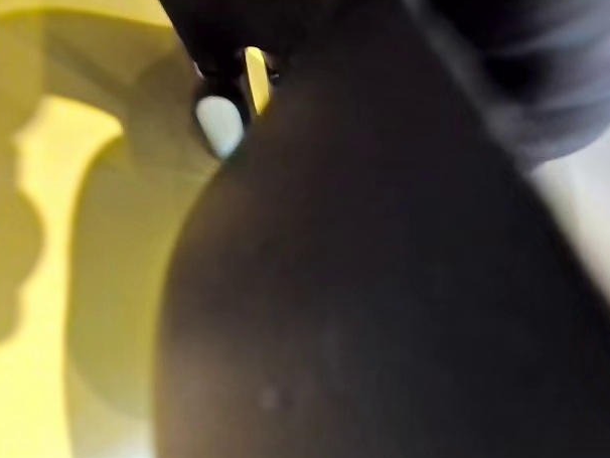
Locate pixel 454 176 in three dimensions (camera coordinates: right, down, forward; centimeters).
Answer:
(2.9, -1.0, 6.0)

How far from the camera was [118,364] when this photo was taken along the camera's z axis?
0.511 ft

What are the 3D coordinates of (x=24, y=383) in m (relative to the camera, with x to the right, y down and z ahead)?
(-0.171, 0.094, 0.193)

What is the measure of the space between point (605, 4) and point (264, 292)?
9.2cm

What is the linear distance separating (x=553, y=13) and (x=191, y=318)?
10.7 centimetres

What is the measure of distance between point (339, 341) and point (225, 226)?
43mm

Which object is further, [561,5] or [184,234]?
[184,234]

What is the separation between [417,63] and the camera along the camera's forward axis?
0.066 metres

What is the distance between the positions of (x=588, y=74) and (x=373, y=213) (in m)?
0.059

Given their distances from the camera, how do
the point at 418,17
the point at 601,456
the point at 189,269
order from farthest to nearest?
the point at 189,269, the point at 418,17, the point at 601,456

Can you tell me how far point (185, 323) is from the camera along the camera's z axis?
0.287 ft

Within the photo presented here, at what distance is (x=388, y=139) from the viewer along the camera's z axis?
6.7 centimetres

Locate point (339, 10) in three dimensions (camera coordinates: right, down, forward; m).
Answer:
(0.008, -0.051, 0.077)

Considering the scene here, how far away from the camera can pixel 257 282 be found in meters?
0.074

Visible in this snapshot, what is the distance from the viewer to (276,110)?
8.6 cm

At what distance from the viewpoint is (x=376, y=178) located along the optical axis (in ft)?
0.217

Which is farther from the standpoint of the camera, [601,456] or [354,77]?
[354,77]

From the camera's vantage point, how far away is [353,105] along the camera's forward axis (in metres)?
0.072

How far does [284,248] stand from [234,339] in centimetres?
2.7

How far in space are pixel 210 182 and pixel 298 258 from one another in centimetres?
4.5

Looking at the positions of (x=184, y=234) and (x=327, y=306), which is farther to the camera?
(x=184, y=234)

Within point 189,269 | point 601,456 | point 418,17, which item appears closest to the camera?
point 601,456

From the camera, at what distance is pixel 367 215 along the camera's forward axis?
0.065 meters
